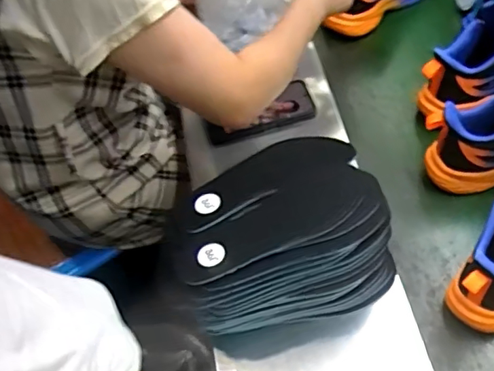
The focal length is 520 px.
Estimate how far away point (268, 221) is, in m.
0.55
